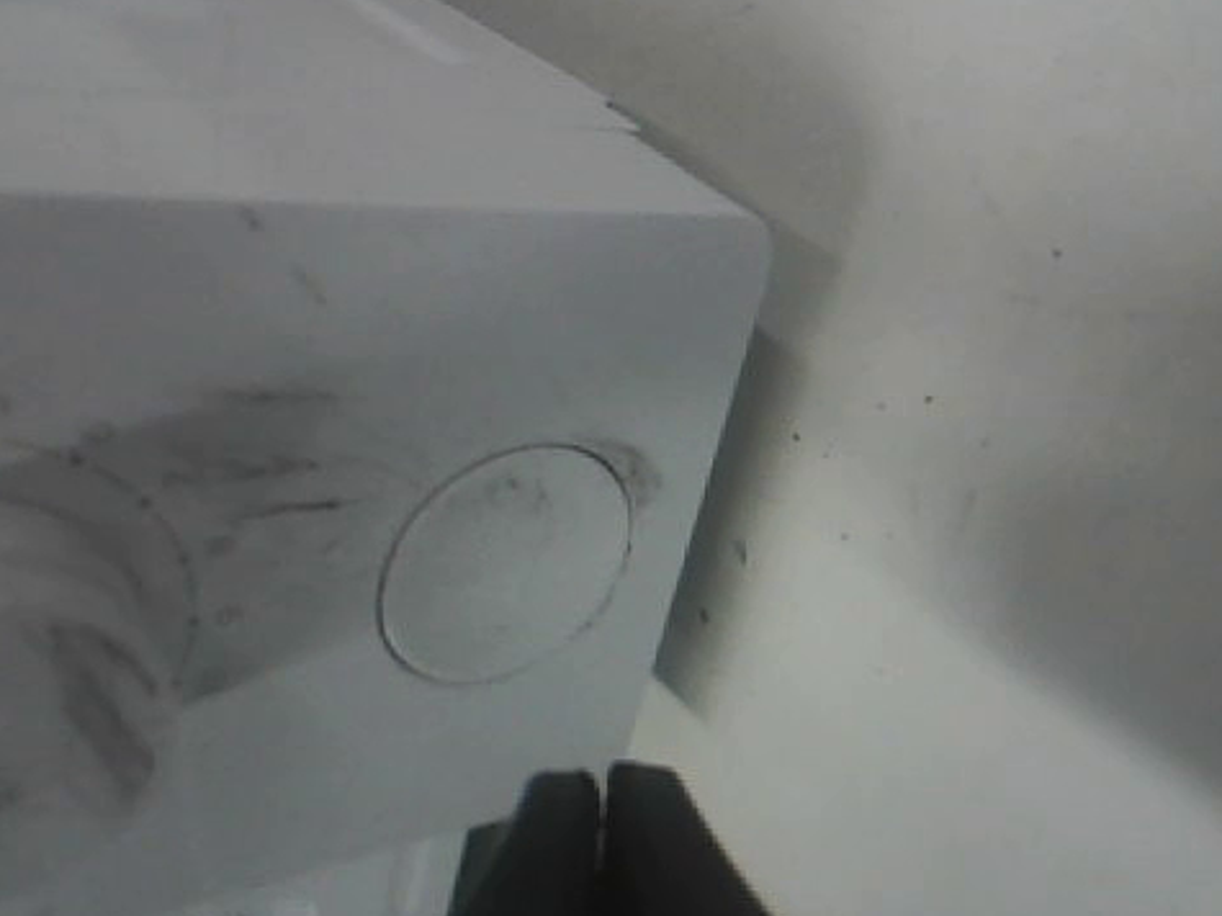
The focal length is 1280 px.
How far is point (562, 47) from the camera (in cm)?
22.0
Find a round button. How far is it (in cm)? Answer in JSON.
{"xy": [505, 567], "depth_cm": 15.9}
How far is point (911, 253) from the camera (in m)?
0.160
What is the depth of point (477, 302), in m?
0.135
